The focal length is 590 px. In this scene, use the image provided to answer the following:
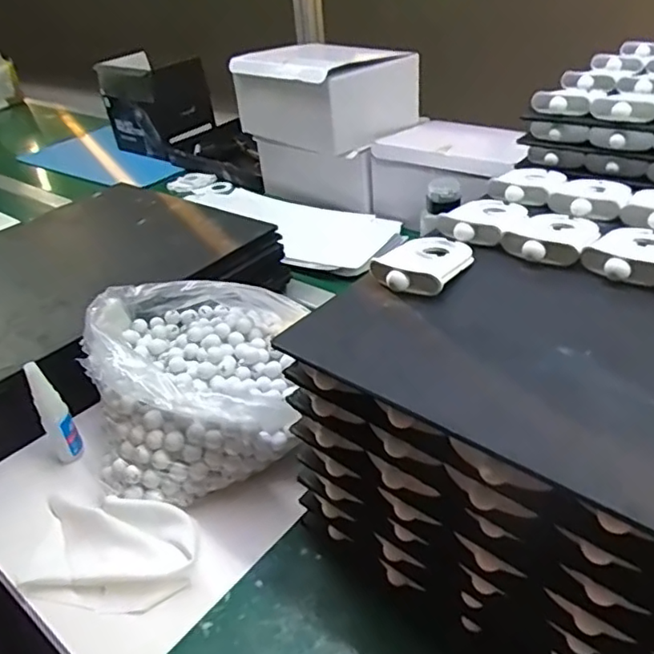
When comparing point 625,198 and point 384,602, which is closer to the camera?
point 384,602

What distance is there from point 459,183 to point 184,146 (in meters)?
0.74

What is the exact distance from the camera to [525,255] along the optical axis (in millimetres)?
436

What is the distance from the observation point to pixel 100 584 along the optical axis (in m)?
0.44

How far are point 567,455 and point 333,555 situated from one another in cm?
24.0

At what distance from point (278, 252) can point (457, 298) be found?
43.4 cm

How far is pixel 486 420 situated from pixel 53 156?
1433mm

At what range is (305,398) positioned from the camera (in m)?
0.41

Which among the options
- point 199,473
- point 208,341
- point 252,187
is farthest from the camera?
point 252,187

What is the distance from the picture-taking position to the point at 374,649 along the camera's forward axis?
0.41 meters

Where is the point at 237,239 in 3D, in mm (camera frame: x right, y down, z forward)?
(-121, -119, 794)

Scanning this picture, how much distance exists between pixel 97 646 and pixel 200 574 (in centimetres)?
8.3

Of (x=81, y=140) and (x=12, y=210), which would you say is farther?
(x=81, y=140)

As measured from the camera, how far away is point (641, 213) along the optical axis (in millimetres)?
470

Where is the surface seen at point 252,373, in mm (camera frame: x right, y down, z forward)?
(-71, 44, 563)

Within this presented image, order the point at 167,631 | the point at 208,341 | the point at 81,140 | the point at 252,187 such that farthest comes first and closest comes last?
the point at 81,140
the point at 252,187
the point at 208,341
the point at 167,631

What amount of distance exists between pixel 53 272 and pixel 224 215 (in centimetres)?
26.2

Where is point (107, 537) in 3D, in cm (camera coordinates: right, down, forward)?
(-17.7, 17.0, 47.3)

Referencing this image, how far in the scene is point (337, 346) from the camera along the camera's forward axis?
0.38 meters

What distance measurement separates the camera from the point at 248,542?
477 millimetres

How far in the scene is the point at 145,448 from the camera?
0.49 metres

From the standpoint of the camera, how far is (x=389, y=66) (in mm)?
902

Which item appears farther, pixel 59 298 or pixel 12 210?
pixel 12 210
